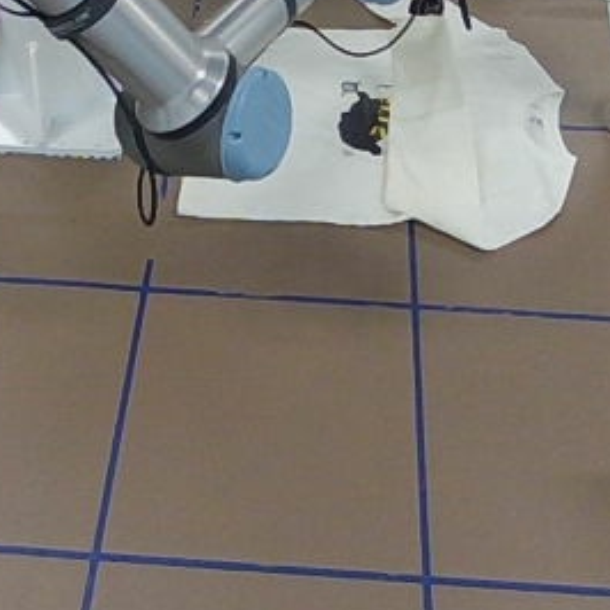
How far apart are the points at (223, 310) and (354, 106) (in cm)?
49.4
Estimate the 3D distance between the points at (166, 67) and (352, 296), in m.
0.552
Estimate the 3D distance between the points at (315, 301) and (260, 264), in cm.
10.8
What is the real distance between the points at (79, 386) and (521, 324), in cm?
63.6
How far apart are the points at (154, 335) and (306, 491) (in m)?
0.318
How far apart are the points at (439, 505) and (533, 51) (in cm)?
94.6
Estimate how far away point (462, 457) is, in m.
1.105
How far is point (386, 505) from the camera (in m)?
1.064
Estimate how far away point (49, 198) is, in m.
1.363
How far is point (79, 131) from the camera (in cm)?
144.1
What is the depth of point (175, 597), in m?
0.999
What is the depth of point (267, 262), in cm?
129.2
